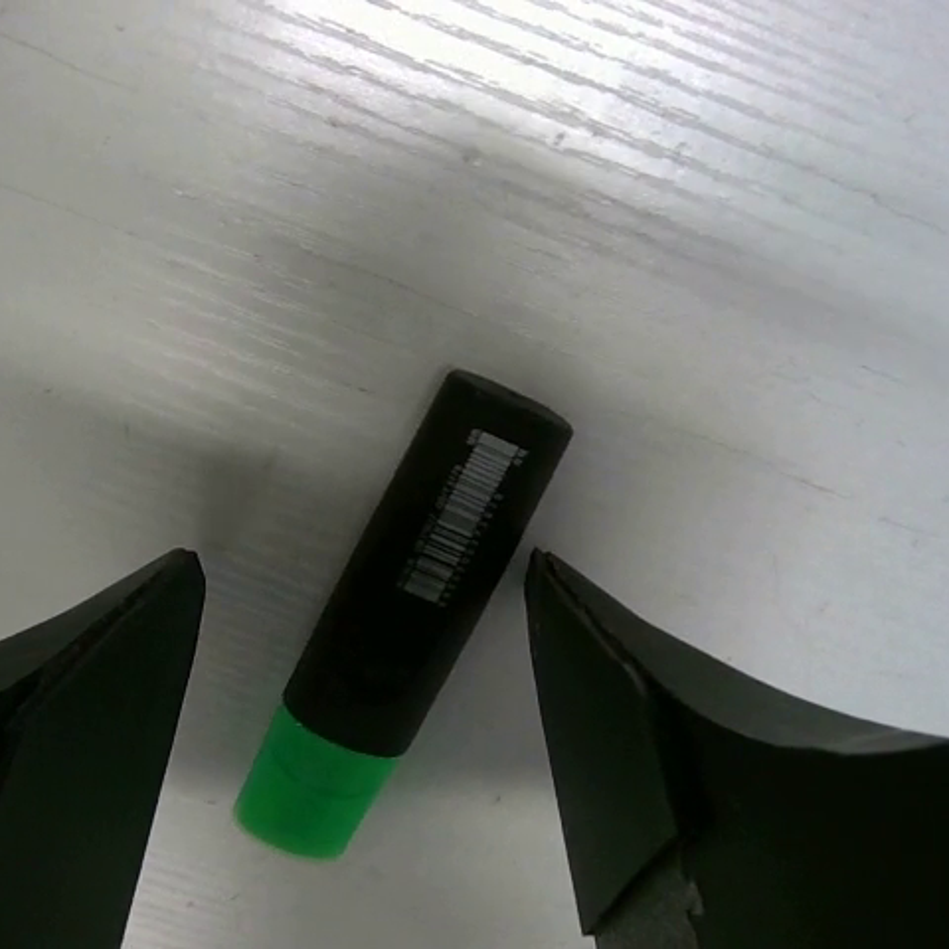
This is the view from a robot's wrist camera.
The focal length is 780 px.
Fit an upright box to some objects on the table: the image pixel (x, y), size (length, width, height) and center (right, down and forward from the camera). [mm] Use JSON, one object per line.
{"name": "black and green marker", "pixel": [457, 507], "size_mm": [103, 26, 15], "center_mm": [-17, 30, 147]}

